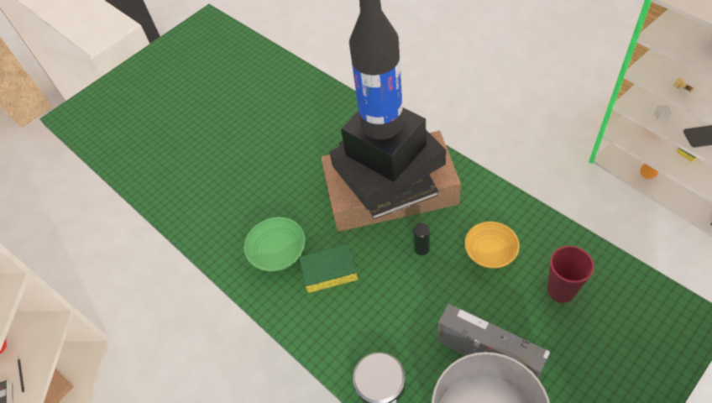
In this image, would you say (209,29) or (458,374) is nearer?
(458,374)

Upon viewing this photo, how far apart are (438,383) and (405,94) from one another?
1802 millimetres

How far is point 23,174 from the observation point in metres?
2.503

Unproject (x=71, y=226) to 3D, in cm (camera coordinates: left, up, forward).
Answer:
(110.7, -9.6, 232.0)

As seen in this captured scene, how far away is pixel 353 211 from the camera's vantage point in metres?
1.128

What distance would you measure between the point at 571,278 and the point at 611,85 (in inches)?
65.62

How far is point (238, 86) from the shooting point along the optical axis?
56.76 inches

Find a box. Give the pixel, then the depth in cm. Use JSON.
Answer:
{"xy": [487, 339], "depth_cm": 93.2}

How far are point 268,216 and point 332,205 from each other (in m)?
0.162

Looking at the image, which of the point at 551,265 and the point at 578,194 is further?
the point at 578,194

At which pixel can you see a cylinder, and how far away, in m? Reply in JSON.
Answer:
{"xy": [421, 239], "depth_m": 1.077}

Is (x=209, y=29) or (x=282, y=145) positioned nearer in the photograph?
(x=282, y=145)

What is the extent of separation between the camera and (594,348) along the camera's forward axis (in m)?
0.994

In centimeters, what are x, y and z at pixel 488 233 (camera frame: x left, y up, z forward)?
(-25.0, -6.1, 112.9)

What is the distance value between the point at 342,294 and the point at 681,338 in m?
0.578

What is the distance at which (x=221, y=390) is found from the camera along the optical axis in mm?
1886

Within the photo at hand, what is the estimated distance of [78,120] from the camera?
4.699 feet

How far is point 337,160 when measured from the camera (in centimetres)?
111.4

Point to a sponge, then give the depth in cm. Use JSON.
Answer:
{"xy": [327, 268], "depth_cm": 109.6}

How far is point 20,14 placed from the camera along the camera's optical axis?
6.486 ft

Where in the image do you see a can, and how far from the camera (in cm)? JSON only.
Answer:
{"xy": [379, 379], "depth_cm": 96.6}
